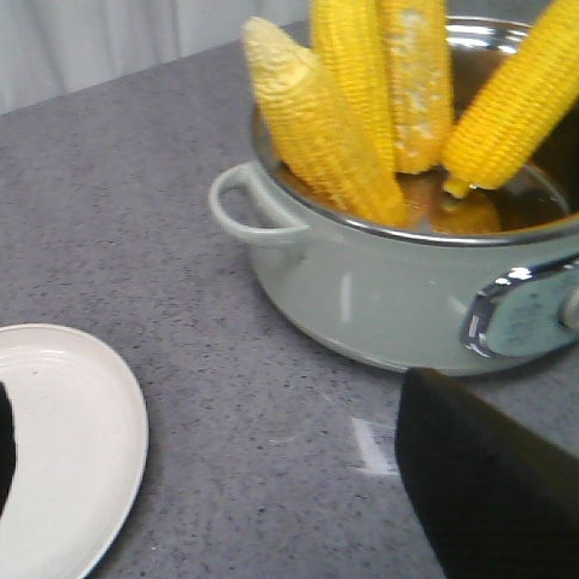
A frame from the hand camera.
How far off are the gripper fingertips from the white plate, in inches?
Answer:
11.8
